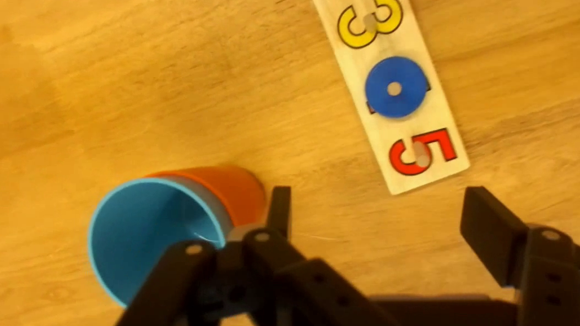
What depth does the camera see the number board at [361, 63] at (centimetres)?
25.9 centimetres

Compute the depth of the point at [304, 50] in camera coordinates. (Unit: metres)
0.277 metres

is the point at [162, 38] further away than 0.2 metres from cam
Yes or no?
Yes

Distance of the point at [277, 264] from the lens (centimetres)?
10.5 centimetres

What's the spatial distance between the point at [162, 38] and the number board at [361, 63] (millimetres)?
148 millimetres

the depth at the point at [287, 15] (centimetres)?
27.6 centimetres

